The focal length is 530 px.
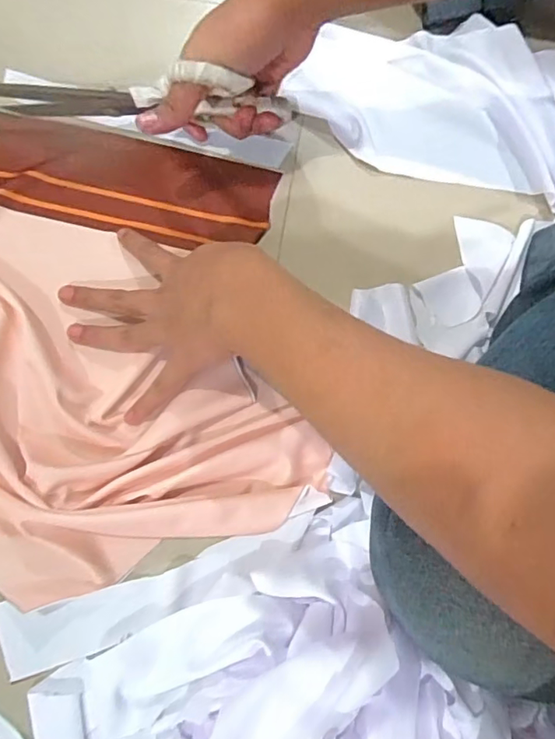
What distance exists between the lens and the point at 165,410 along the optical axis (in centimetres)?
41.5

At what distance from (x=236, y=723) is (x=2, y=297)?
0.38 metres

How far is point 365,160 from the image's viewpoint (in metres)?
0.49

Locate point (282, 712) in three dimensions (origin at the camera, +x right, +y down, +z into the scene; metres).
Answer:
(0.003, 0.214, 0.317)

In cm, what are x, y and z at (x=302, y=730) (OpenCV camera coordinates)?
(1.5, 21.8, 30.5)

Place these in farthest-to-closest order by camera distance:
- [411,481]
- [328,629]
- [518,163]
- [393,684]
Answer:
[518,163] > [328,629] > [393,684] > [411,481]

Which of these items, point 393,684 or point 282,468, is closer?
point 393,684

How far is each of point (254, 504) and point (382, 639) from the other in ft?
0.43

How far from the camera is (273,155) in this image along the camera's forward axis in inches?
19.49

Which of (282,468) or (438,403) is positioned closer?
(438,403)

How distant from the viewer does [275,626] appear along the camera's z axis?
35.3cm

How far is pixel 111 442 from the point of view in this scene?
421mm

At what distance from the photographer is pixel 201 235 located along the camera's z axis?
1.569 feet

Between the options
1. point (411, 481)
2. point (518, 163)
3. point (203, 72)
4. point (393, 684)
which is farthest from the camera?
point (518, 163)

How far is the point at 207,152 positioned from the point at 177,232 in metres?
0.09

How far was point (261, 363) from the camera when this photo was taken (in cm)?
29.3

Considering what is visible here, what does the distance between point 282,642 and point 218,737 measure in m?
0.07

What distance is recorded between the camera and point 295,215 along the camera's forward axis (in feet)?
1.55

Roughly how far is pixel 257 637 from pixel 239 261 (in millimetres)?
244

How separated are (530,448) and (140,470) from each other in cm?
29.2

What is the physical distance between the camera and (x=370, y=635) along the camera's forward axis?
32.8 cm

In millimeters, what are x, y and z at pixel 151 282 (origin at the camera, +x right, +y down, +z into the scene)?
(-108, -73, 463)

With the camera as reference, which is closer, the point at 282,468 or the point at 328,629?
the point at 328,629
